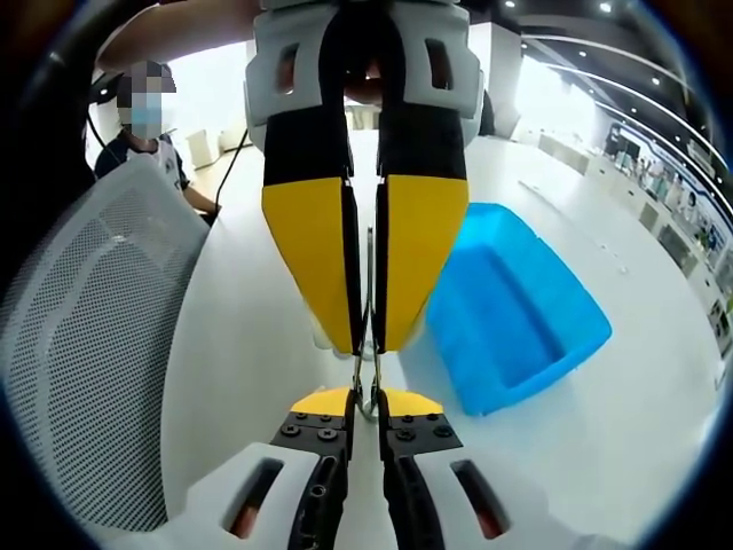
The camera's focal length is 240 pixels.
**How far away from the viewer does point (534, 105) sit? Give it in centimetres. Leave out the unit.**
231

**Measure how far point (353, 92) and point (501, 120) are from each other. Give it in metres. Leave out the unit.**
2.76

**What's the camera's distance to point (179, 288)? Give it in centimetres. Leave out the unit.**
21

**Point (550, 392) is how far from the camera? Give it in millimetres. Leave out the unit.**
127

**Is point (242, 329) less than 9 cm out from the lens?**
no

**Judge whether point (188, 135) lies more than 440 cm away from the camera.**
no

